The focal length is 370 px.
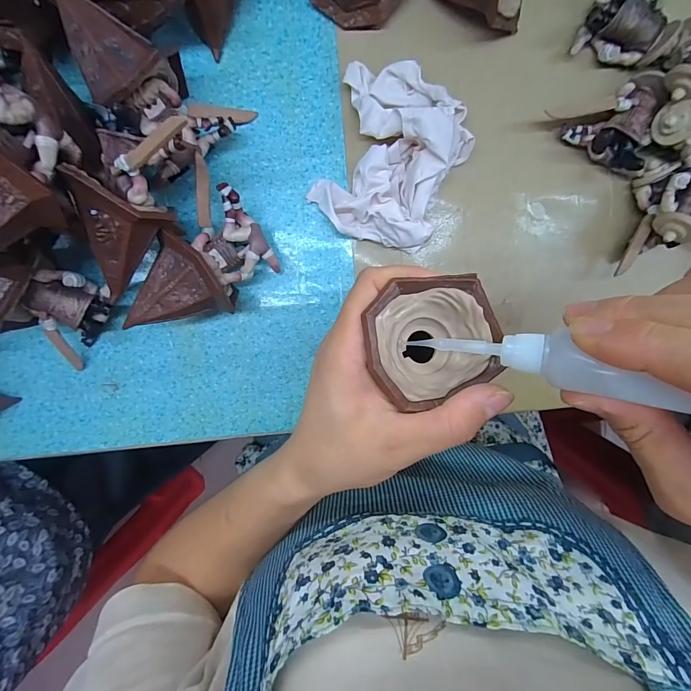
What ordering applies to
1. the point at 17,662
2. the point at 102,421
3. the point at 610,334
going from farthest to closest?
1. the point at 17,662
2. the point at 102,421
3. the point at 610,334

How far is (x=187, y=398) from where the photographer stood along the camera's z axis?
0.978 feet

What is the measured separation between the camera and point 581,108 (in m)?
0.251

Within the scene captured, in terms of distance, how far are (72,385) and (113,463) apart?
39.4 cm

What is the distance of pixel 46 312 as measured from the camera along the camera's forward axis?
0.246 metres

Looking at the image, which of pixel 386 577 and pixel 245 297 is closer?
pixel 386 577

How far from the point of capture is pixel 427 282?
175 mm

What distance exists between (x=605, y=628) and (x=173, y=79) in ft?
1.250

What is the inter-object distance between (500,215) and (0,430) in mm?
428

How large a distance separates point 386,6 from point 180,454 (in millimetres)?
791

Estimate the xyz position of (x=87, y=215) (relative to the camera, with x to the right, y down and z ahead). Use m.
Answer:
(-0.137, -0.069, 0.196)

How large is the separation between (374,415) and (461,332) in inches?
2.26

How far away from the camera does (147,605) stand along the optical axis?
0.222 m

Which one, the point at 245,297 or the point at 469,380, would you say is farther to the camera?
the point at 245,297

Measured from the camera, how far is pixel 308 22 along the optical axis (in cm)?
25.6

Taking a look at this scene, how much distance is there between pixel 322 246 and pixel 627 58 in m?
0.247

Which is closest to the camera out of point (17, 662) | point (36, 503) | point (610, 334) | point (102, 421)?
point (610, 334)

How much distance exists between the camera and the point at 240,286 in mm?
283

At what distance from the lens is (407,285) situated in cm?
17.8

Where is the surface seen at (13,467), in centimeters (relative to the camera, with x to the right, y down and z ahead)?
(-45.6, 16.7, 50.9)

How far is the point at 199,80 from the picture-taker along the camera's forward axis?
26.0 cm

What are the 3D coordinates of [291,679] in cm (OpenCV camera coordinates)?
(-2.3, 14.4, 16.0)

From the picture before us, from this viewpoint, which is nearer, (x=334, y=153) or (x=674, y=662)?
(x=674, y=662)
